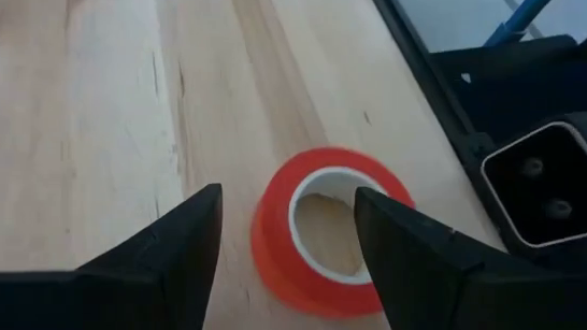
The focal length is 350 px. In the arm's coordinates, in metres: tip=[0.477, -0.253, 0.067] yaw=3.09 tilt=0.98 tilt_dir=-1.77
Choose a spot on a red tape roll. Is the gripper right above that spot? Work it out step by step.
Red tape roll: pixel (328, 225)
Where the gripper would land: (275, 222)
Error right in the image ≈ 0.031 m
Error up in the image ≈ 0.010 m
Image right, in the arm's axes = (cos(yaw), sin(yaw)) = (cos(3.09), sin(3.09)) = (-0.999, 0.052)
Image up, in the arm's axes = (-sin(yaw), cos(yaw)) = (-0.052, -0.999)
Move = error right · image right + error up · image up = 0.031 · (-0.999, 0.052) + 0.010 · (-0.052, -0.999) = (-0.031, -0.008) m
Target = tip + move = (0.477, -0.253) + (-0.031, -0.008) = (0.446, -0.261) m
Distance to move = √((-0.031)² + (-0.008)²) = 0.032 m
Lined up (within 0.02 m)? 0.032 ≥ 0.02, so no
